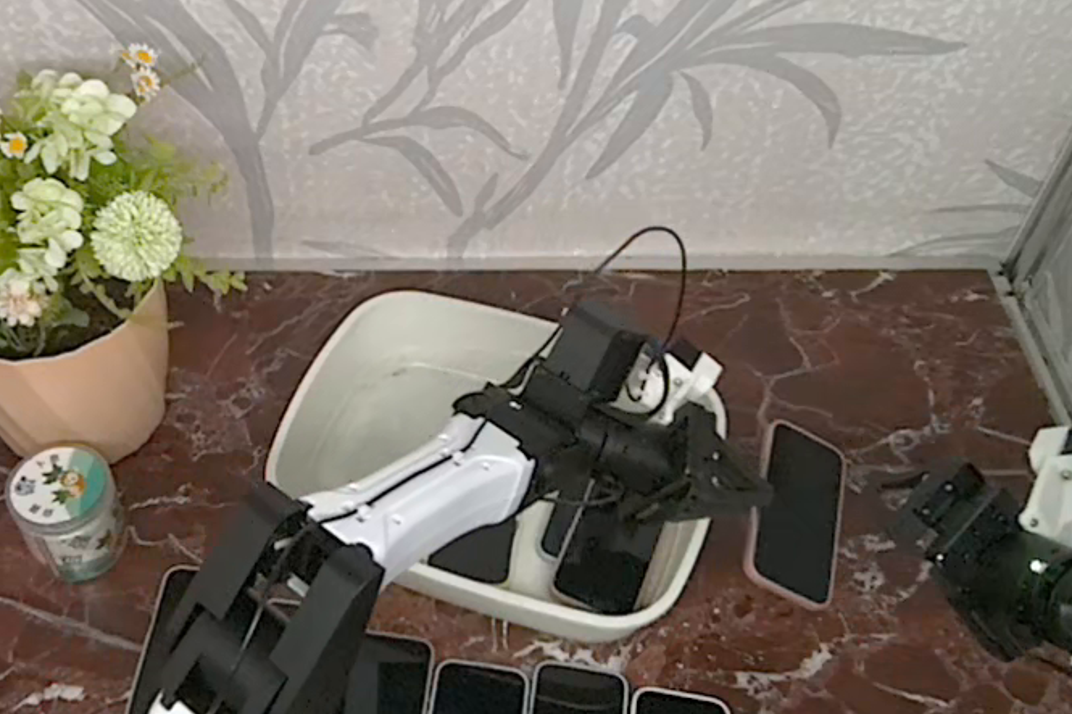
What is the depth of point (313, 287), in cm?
121.8
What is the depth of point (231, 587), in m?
0.656
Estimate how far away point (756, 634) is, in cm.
97.0
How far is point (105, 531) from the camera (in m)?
0.976
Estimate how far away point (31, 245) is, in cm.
84.2
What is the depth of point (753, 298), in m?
1.208
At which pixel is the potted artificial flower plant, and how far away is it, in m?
(45, 298), 0.951 m
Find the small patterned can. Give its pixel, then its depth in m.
(65, 502), 0.950 m
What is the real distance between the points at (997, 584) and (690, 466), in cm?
21.7
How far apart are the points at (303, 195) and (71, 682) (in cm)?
52.4
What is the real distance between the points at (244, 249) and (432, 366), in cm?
26.5
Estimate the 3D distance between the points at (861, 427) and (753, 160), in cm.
28.5
